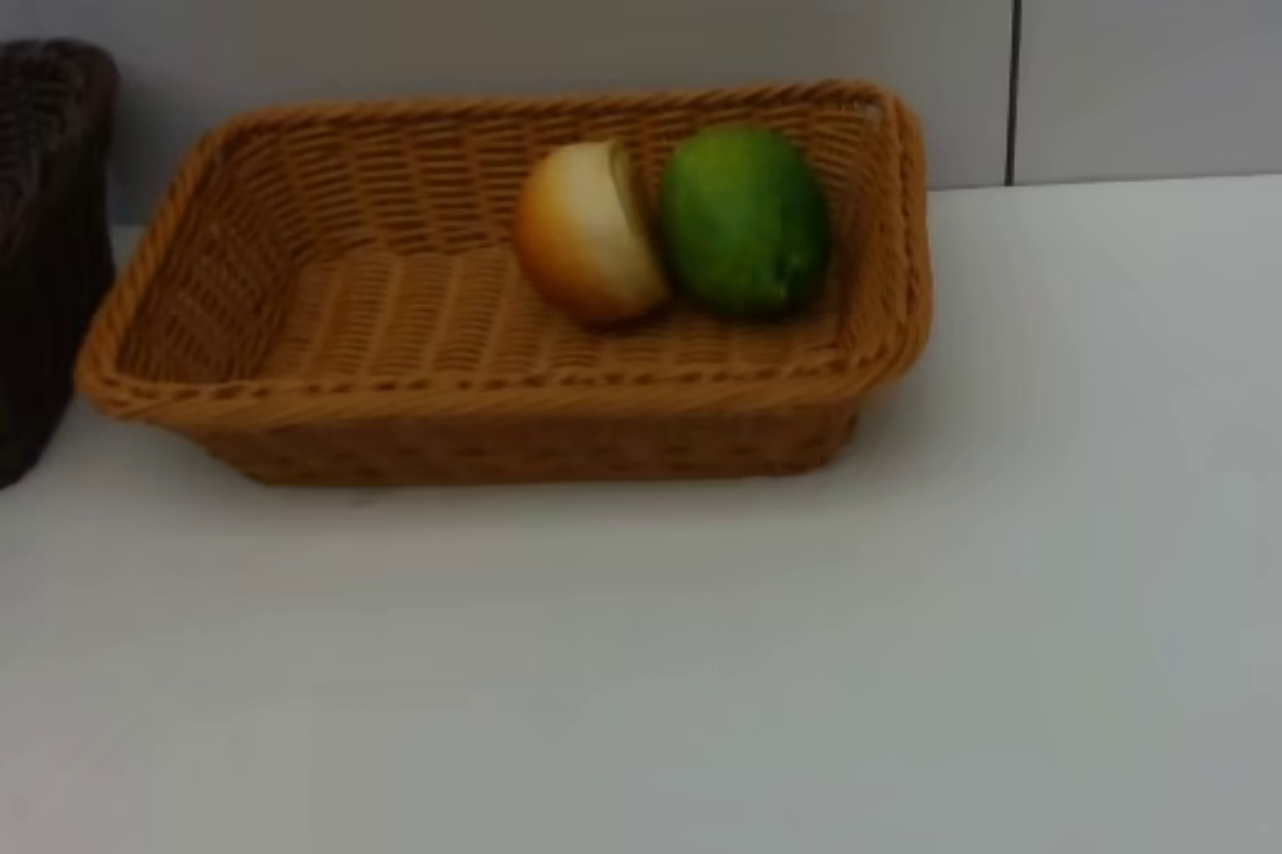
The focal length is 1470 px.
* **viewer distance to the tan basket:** 21.9 inches
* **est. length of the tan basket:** 10.9 inches
